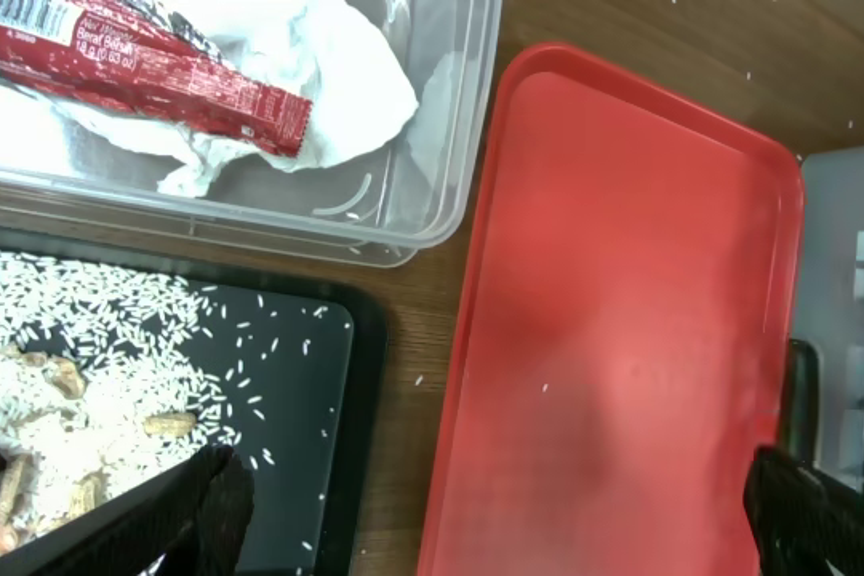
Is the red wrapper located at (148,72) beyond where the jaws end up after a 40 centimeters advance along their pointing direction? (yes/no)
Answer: No
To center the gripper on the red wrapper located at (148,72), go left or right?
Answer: Left
